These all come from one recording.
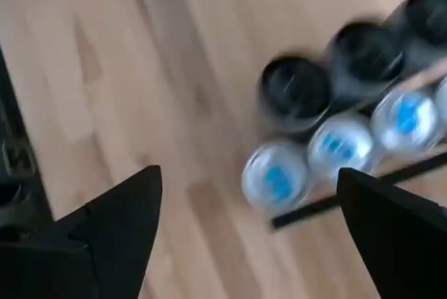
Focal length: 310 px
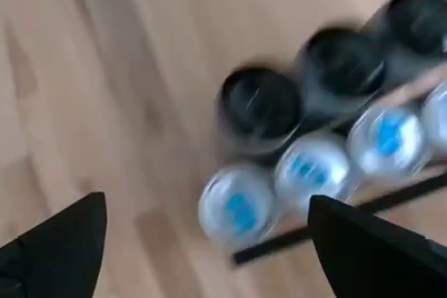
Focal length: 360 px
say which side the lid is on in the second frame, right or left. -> right
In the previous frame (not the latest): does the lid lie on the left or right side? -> right
